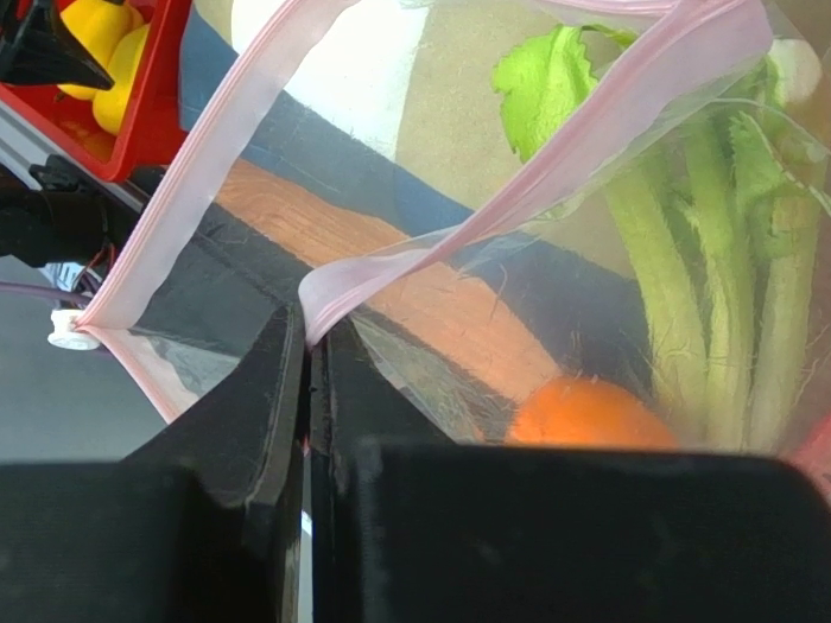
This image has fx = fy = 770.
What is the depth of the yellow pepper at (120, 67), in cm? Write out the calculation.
Actual span ≈ 8.3 cm
Edge pixels: (102, 128), (132, 31)
Apparent span = √((132 − 102)² + (128 − 31)²) = 102 px
Depth = focal length × actual span / apparent span = 770 × 8.3 / 102 = 62.7 cm
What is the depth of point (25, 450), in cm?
79.6
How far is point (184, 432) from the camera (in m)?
0.087
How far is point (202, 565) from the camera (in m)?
0.044
